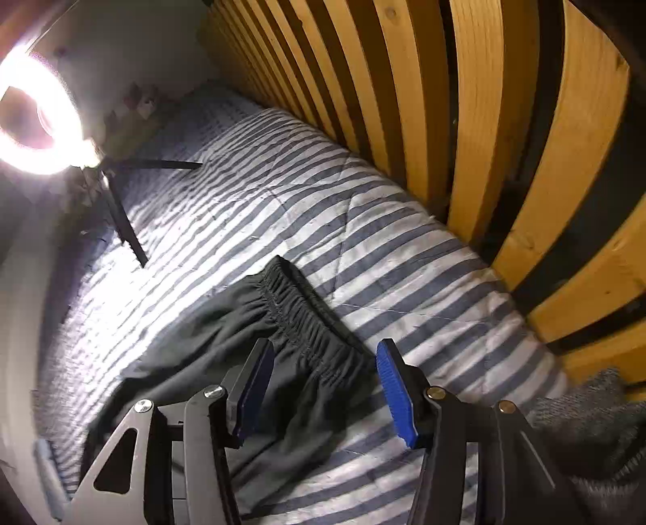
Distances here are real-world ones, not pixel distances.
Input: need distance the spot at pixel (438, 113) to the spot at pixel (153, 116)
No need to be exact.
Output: 111 cm
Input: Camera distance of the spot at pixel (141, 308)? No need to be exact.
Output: 26 cm
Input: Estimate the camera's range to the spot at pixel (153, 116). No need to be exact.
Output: 68 cm
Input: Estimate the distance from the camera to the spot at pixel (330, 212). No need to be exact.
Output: 20 cm
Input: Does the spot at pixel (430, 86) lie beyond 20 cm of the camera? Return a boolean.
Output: false
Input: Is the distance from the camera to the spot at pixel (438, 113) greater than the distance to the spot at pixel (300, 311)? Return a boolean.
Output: false
